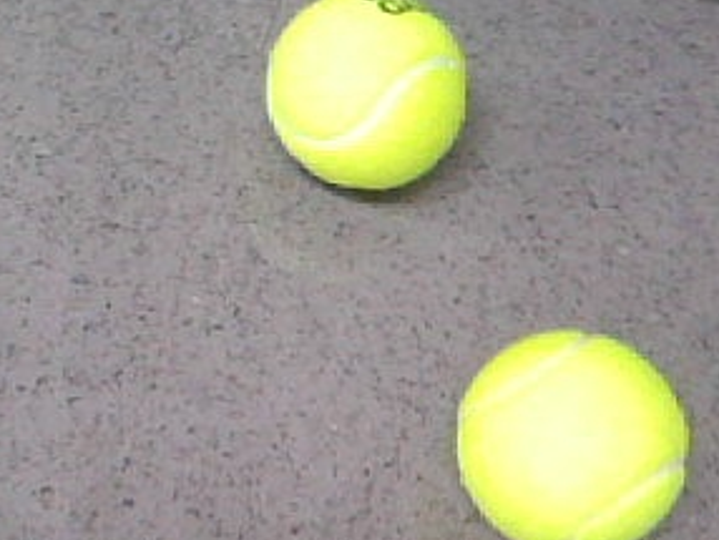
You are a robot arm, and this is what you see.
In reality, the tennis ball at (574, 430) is 6 cm wide.
